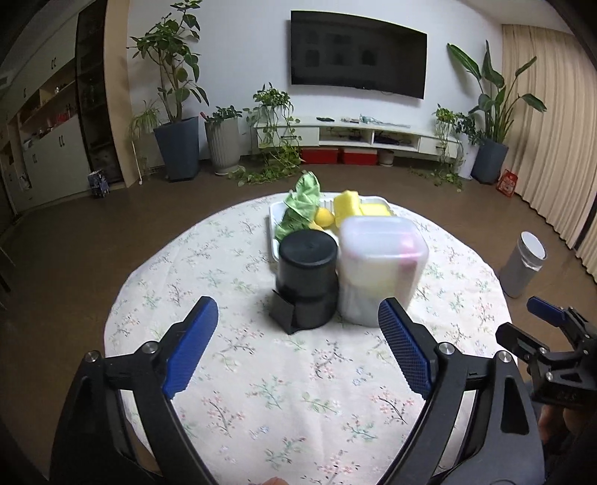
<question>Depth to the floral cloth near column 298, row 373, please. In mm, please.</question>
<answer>It's 241 millimetres away.</answer>
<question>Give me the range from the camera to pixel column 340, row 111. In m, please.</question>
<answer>1.904 metres.</answer>
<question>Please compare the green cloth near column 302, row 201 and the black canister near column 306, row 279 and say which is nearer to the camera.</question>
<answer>The black canister, by the look of it.</answer>
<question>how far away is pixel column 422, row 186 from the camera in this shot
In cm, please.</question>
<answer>It's roughly 174.9 centimetres from the lens.</answer>
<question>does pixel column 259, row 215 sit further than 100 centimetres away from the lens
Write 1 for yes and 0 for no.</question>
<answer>0</answer>
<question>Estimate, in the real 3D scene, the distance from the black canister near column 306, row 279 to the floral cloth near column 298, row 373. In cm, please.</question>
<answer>Just about 11.7 centimetres.</answer>
